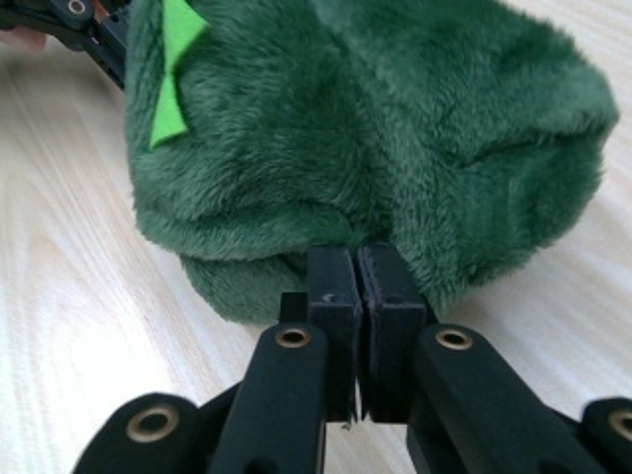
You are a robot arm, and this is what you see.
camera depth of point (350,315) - 7.3 cm
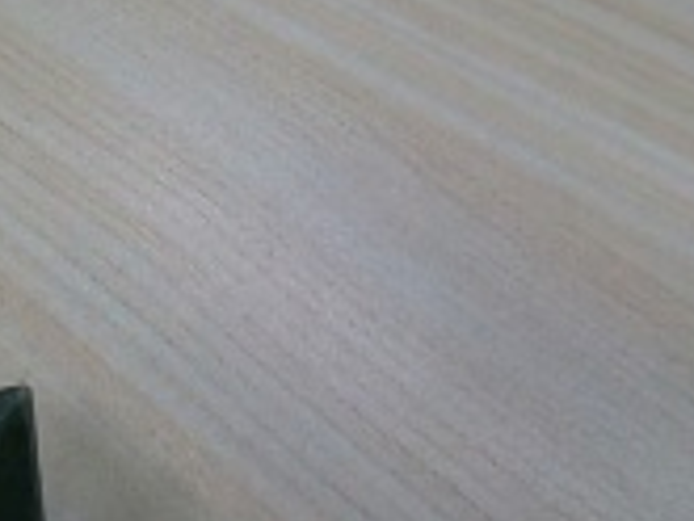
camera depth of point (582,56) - 13.8 cm
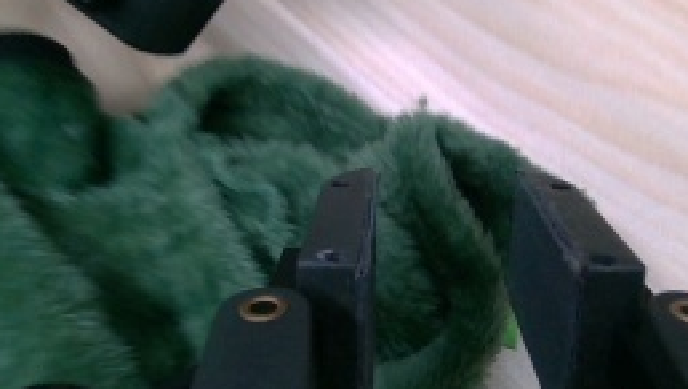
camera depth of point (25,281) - 10.3 cm
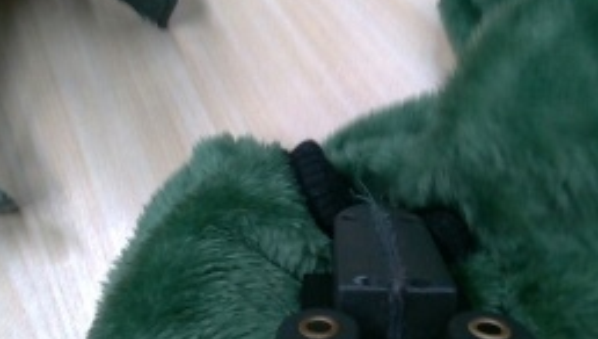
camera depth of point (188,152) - 15.7 cm
